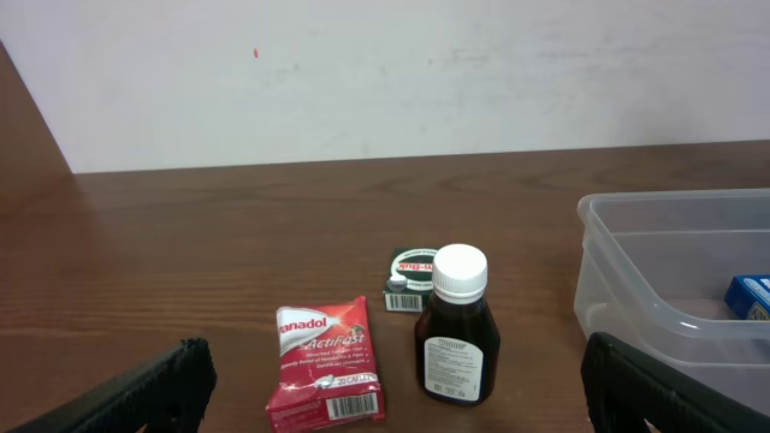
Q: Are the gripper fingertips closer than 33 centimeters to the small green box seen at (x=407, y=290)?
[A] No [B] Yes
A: [B] Yes
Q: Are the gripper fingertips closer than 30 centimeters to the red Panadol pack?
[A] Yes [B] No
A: [A] Yes
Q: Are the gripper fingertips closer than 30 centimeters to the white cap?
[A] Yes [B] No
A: [A] Yes
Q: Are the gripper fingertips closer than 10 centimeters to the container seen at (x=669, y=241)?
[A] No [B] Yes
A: [A] No
